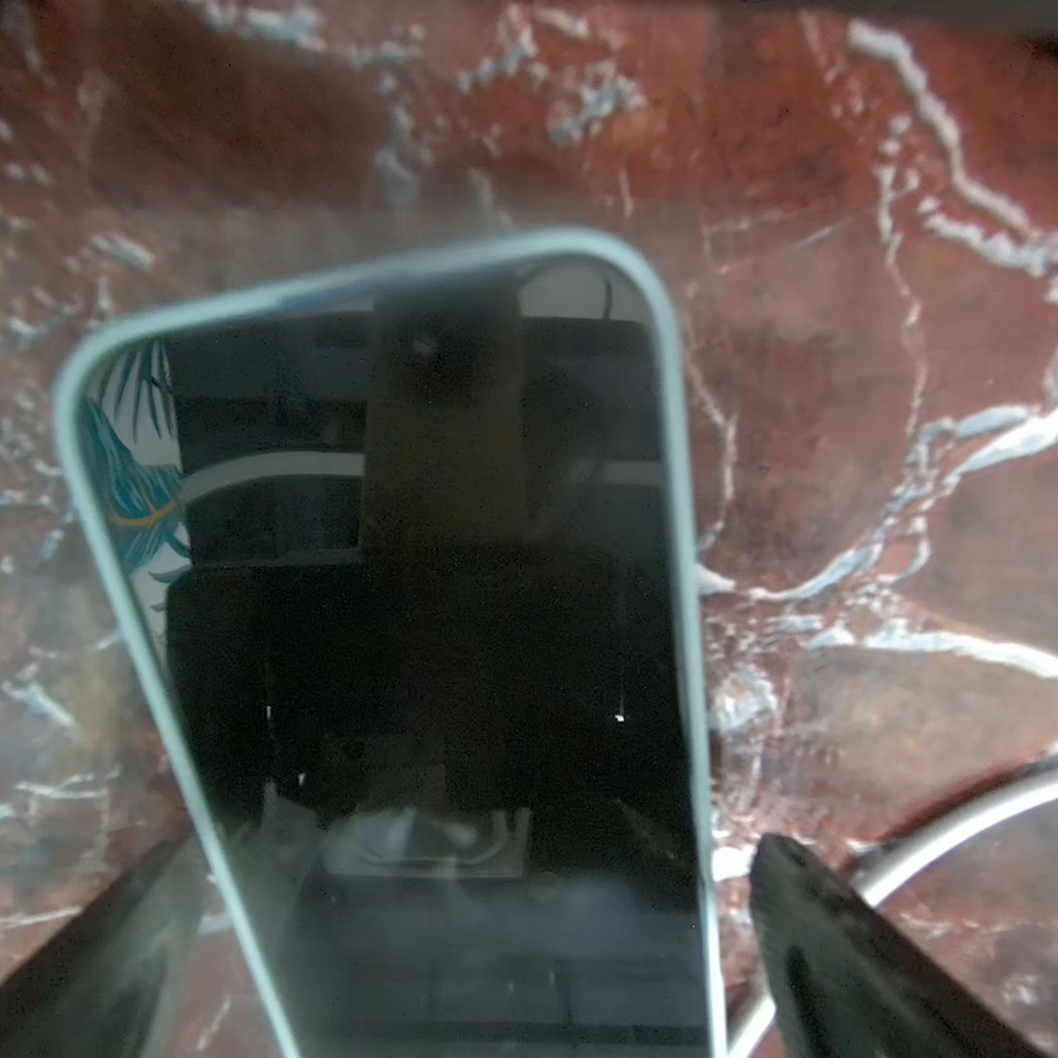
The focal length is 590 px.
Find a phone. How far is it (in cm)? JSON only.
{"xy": [376, 457], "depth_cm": 8.2}
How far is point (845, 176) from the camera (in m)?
0.078
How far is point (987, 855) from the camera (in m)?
0.113
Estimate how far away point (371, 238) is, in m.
0.075
